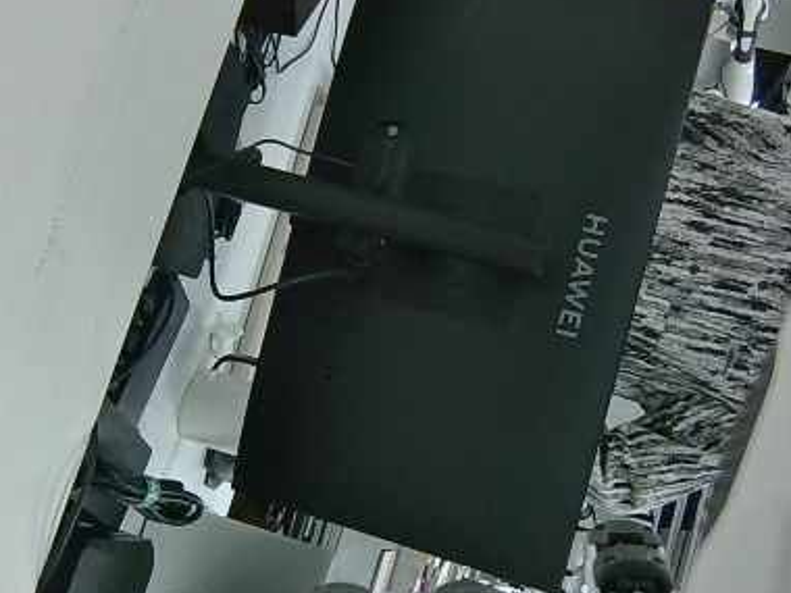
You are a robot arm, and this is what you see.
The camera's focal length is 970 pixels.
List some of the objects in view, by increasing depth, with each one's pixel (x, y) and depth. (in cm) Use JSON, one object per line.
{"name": "black cable", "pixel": [86, 475], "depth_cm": 63.7}
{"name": "black cable", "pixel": [157, 500], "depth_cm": 79.8}
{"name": "black cable", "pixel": [257, 48], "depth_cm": 91.4}

